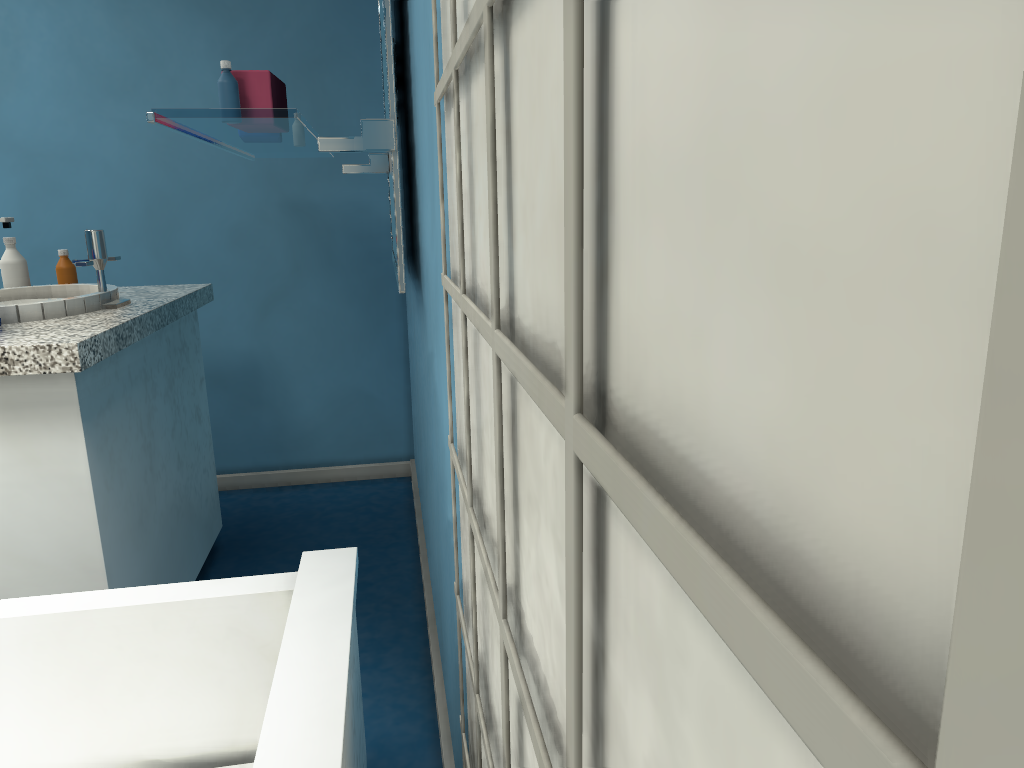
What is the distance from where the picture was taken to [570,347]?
0.273 m

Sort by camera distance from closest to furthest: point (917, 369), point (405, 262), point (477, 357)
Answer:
1. point (917, 369)
2. point (477, 357)
3. point (405, 262)

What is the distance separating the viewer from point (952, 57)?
10.1 cm

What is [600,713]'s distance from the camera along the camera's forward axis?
1.013 feet

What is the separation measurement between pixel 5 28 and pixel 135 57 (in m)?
0.423

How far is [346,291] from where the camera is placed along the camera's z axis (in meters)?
3.001

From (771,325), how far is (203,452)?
2469 millimetres

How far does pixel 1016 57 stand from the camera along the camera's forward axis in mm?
91

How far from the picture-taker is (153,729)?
1201 mm

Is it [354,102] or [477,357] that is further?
[354,102]

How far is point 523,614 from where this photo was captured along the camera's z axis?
1.624 ft

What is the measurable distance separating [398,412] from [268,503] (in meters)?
0.628

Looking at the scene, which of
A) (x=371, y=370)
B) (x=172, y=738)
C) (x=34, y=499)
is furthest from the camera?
(x=371, y=370)

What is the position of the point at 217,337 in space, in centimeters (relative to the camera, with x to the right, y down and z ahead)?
(-116.2, -18.3, 295.8)

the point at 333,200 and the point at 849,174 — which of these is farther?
the point at 333,200

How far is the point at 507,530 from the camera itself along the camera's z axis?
0.546 meters

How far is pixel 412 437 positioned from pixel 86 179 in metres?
1.563

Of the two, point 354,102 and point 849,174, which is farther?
point 354,102

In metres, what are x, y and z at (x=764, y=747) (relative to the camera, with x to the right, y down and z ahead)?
(0.056, 0.081, 0.166)

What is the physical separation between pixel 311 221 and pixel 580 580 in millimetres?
2840

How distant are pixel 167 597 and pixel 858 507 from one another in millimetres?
1239

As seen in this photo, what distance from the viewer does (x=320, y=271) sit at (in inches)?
116.79

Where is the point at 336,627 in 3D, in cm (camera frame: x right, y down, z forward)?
(-23.8, 33.1, 101.9)
